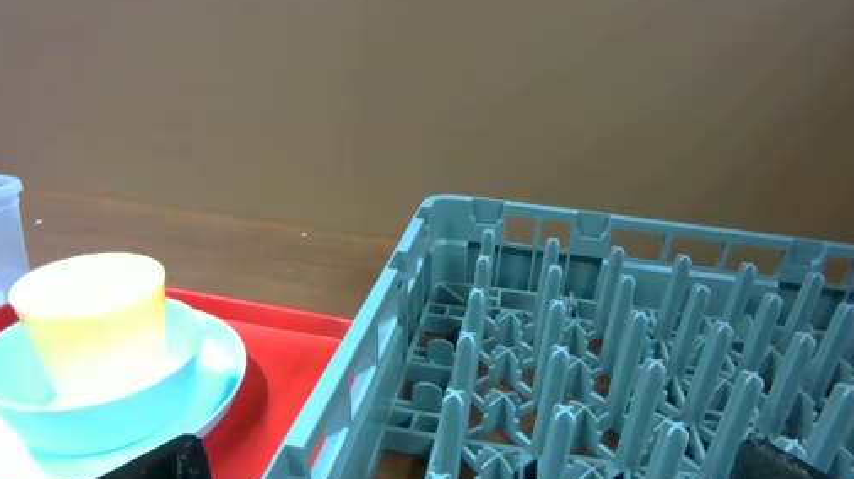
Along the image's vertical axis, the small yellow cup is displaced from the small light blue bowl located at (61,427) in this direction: up.
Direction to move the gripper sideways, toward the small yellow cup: left.
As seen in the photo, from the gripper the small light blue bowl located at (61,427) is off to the left.
